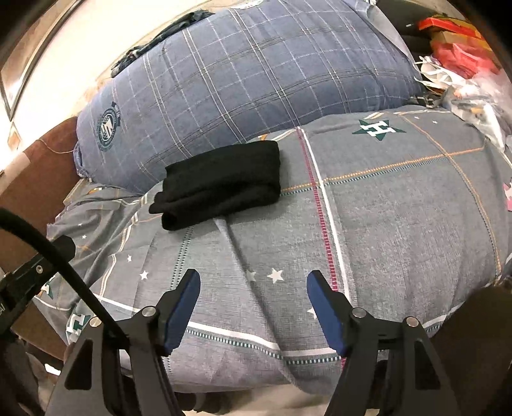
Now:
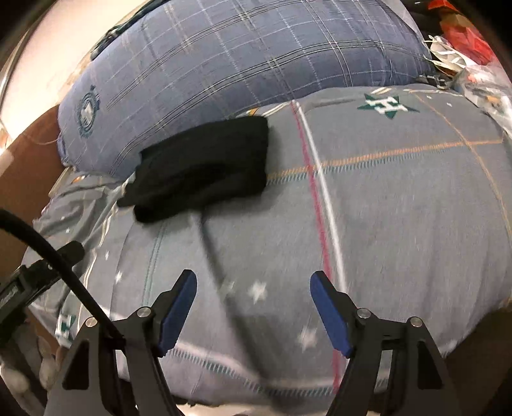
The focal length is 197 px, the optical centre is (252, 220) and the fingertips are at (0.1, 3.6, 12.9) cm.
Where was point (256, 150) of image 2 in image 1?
[272, 168]
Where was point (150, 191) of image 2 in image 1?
[176, 200]
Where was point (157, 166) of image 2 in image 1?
[183, 179]
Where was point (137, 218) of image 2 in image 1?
[163, 224]
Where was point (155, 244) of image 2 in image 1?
[182, 246]
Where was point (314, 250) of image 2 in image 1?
[319, 245]
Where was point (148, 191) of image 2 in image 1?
[174, 201]
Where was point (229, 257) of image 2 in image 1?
[250, 252]
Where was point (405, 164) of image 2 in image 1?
[392, 177]
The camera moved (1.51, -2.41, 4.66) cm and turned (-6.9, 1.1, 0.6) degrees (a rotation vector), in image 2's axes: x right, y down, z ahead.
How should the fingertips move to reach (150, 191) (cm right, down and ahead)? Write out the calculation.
In image 1: (176, 200)
Lens distortion: too large to triangulate
Depth ≈ 21.8 cm
Right of the camera ≈ -12.6 cm
Down from the camera ≈ -3.6 cm
From the fingertips = (right, down, depth) - fingertips = (-12.6, -3.6, 21.8) - (0.1, 3.6, 12.9) = (-12.7, -7.2, 8.9) cm
Would closing now pinch that exact spot? no
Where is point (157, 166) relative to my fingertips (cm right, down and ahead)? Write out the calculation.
In image 1: (183, 179)
Lens distortion: too large to triangulate
Depth ≈ 22.6 cm
Right of the camera ≈ -12.2 cm
Down from the camera ≈ -7.0 cm
From the fingertips = (right, down, depth) - fingertips = (-12.2, -7.0, 22.6) - (0.1, 3.6, 12.9) = (-12.3, -10.6, 9.7) cm
Would closing now pinch that exact spot? no
